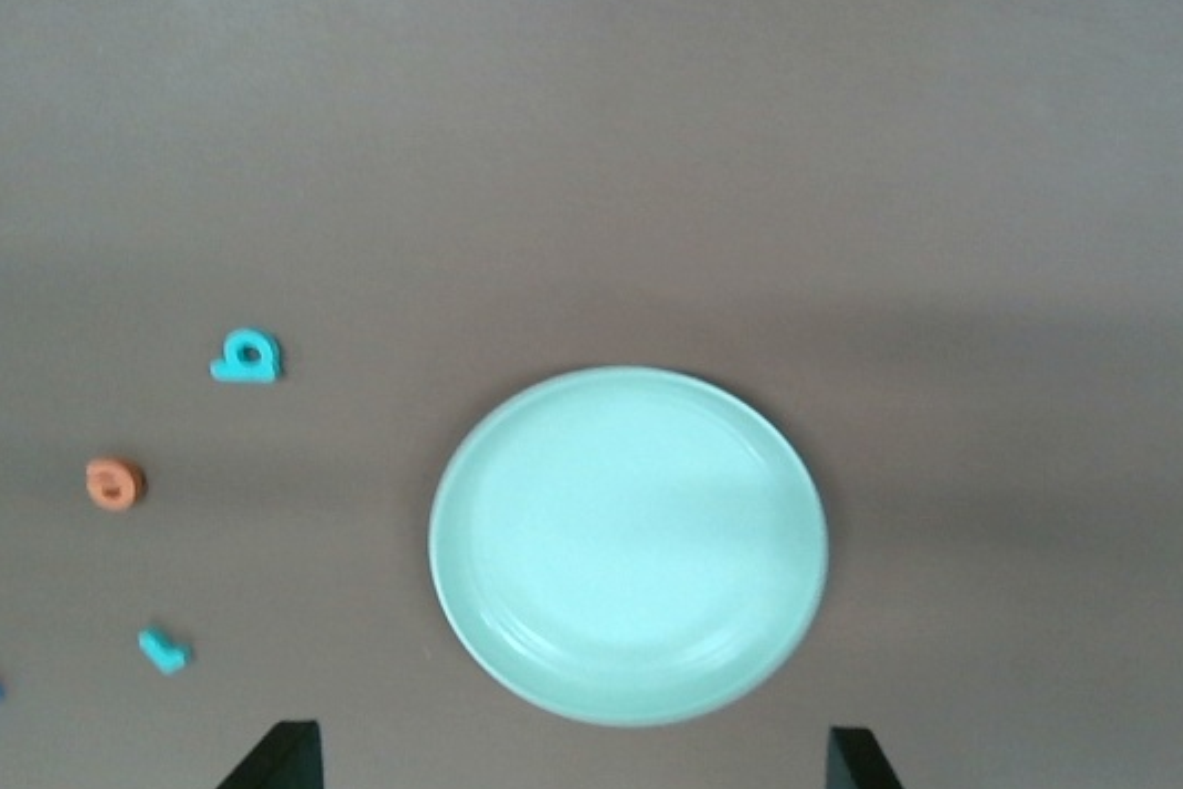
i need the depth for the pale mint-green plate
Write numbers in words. forty-five centimetres
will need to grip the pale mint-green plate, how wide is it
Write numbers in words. twenty centimetres
